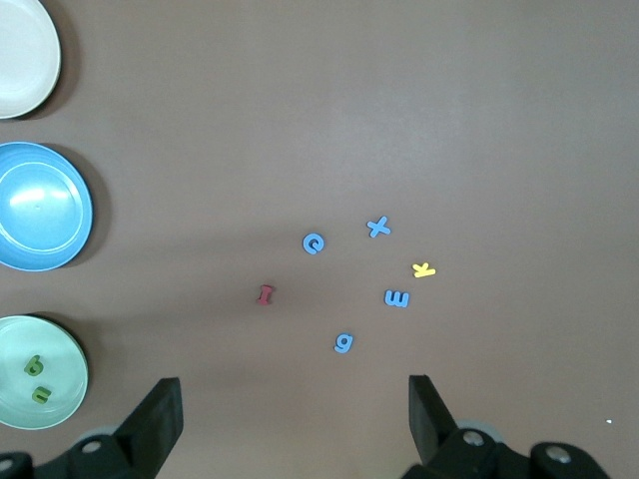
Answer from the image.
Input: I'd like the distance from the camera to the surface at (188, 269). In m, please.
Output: approx. 0.621 meters
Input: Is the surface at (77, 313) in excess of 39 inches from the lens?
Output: no
